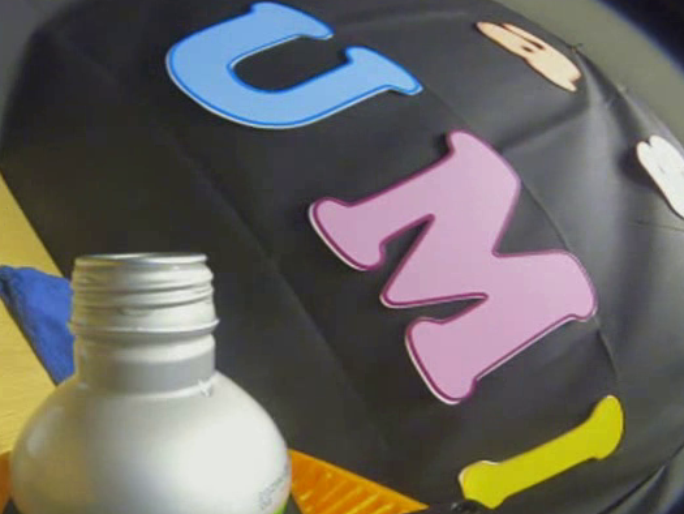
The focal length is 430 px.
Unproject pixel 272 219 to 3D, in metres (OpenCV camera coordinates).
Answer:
(-0.087, -0.054, 0.525)

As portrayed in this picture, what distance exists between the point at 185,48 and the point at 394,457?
27.63 inches

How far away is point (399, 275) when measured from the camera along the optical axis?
1.791 ft

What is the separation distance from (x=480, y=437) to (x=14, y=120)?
882 millimetres

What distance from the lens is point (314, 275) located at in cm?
53.1

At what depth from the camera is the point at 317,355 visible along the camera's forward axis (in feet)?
1.732

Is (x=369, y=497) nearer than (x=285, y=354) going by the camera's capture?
Yes

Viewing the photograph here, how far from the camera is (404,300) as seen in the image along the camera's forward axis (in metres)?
0.546

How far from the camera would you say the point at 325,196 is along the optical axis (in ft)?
1.759

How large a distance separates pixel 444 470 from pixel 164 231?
0.574m

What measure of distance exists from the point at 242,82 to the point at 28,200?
36.8 centimetres

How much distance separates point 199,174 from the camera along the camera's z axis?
1.677ft

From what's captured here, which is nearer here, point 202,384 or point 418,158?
point 202,384

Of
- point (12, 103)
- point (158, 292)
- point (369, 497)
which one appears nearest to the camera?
point (158, 292)

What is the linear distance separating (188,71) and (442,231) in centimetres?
41.5

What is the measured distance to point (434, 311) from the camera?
553mm

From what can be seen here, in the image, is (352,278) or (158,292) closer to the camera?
(158,292)

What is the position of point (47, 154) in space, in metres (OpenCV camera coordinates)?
(-0.403, -0.184, 0.468)

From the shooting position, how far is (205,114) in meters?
0.505

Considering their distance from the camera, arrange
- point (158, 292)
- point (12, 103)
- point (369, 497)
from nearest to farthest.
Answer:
point (158, 292) < point (369, 497) < point (12, 103)

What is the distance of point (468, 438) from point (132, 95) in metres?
0.736

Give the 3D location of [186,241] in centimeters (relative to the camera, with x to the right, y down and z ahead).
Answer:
(-19.9, -2.3, 50.8)

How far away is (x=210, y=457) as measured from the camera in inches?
2.67
